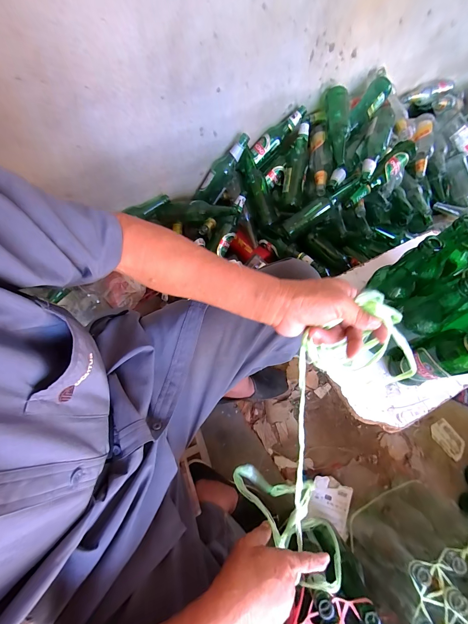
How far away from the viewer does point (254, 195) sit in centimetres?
90.5

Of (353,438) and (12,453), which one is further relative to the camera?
(353,438)

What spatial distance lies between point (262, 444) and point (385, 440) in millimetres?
339

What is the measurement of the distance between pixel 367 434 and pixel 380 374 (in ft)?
1.01

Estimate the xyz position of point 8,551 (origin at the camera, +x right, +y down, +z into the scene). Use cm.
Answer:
(-16.8, 17.8, 20.1)

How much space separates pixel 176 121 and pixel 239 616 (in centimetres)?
89.9

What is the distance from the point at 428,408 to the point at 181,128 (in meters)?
0.85

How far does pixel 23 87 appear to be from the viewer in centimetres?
47.7

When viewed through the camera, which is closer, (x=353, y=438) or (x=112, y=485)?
(x=112, y=485)

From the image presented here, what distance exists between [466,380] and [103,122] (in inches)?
36.68

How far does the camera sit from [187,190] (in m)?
0.86

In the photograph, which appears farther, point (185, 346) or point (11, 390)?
point (185, 346)

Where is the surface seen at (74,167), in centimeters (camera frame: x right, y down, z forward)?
(-37.8, -34.4, 64.0)

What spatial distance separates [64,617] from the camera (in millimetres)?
301

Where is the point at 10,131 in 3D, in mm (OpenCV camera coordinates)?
(-429, -347, 519)

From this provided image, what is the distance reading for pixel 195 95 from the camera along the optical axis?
2.144 feet

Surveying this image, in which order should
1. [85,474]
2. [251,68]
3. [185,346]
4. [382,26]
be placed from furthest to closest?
[382,26]
[251,68]
[185,346]
[85,474]

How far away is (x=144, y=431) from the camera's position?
0.34 metres

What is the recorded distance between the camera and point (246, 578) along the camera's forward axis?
306mm

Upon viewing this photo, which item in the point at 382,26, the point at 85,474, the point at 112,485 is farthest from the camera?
the point at 382,26

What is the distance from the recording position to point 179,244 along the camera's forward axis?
1.076ft

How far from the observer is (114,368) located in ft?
1.25

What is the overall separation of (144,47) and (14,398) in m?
0.67
